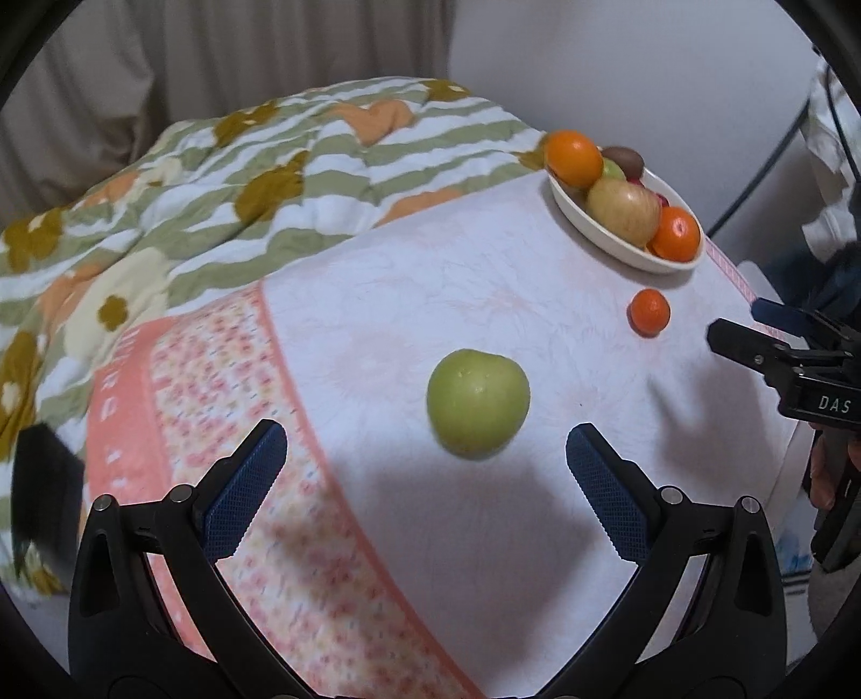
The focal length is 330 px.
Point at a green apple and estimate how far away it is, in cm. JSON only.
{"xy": [477, 408], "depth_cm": 14.7}
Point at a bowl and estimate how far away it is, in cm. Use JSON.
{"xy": [608, 236], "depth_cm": 23.5}
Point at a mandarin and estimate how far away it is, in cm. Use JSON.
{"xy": [650, 311], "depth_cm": 21.0}
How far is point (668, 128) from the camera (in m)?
0.538
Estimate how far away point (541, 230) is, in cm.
27.7
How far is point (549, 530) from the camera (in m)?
0.154
